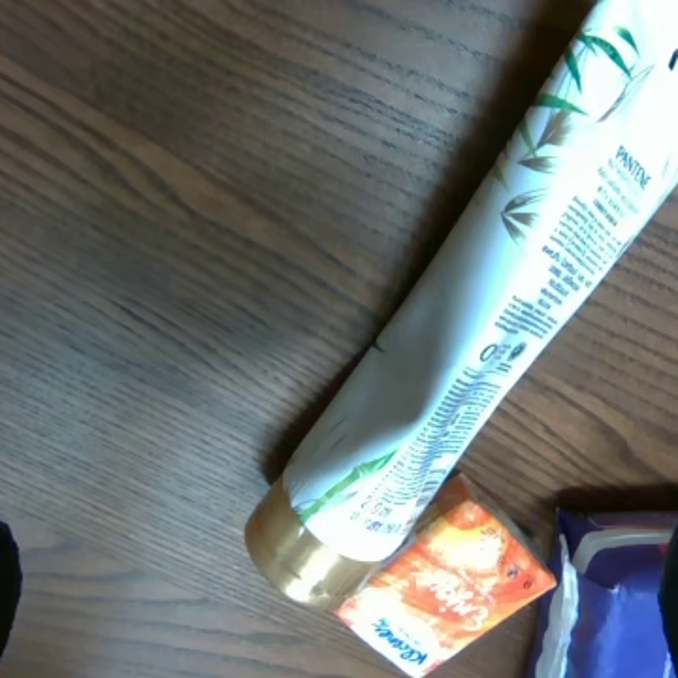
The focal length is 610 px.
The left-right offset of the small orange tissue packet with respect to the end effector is 2.1 inches right.
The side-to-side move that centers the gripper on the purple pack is 3.9 inches right.
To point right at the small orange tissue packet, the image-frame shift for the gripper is down.
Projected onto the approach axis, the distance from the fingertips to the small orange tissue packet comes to 3.9 inches.
